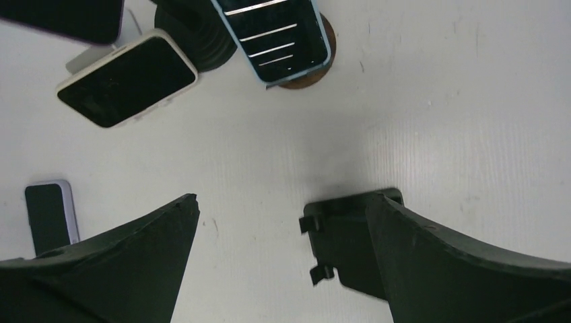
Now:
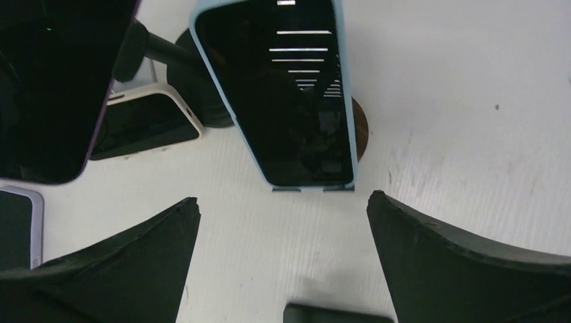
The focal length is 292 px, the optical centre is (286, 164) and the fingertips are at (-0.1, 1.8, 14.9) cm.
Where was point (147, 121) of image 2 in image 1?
[149, 71]
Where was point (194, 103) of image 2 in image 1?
[184, 49]
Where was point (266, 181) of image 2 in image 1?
[260, 80]
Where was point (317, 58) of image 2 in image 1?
out of view
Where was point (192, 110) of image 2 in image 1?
[184, 53]
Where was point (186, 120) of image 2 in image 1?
[181, 63]
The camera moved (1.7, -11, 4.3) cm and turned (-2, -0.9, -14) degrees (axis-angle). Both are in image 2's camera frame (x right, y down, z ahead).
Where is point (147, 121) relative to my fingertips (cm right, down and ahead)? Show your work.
Same point in image 1: (149, 71)
Lens distortion: small
Without the rotation = (149, 71) rotated by (2, 0.9, 14) degrees = (181, 30)
Shift in y = 30 - 121 = -91 px
Pixels from centre = 30 - 164 = -134 px
Depth = (focal length * move down - pixels from centre * move ahead) / shift = (292 * (-11) - (-134) * 4.3) / (-91) = (-3212 - (-576.2)) / (-91) = -2635.8 / (-91) = 29.0 cm
Right of the camera = (x - centre x) * depth / focal length = (147 - 286) * 29.0 / 292 = -13.8 cm
Down from the camera = (y - centre y) * depth / focal length = (121 - 164) * 29.0 / 292 = -4.3 cm
From the fingertips = (right, down, depth) - fingertips = (-13.8, -4.3, 29.0) - (-0.1, 1.8, 14.9) = (-13.7, -6.1, 14.1) cm
Would closing now pinch that exact spot? no
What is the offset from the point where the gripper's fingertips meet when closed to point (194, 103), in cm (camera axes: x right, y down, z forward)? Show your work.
Same point in image 1: (184, 49)
Lens distortion: small
Without the rotation = (184, 49) rotated by (2, 0.9, 14) degrees = (220, 17)
Shift in y = 17 - 103 = -86 px
Pixels from centre = 17 - 164 = -147 px
Depth = (focal length * move down - pixels from centre * move ahead) / shift = (292 * (-11) - (-147) * 4.3) / (-86) = (-3212 - (-632.1)) / (-86) = -2579.9 / (-86) = 30.0 cm
Right of the camera = (x - centre x) * depth / focal length = (194 - 286) * 30.0 / 292 = -9.5 cm
Down from the camera = (y - centre y) * depth / focal length = (103 - 164) * 30.0 / 292 = -6.3 cm
From the fingertips = (right, down, depth) - fingertips = (-9.5, -6.3, 30.0) - (-0.1, 1.8, 14.9) = (-9.4, -8.1, 15.1) cm
Would closing now pinch that exact spot? no
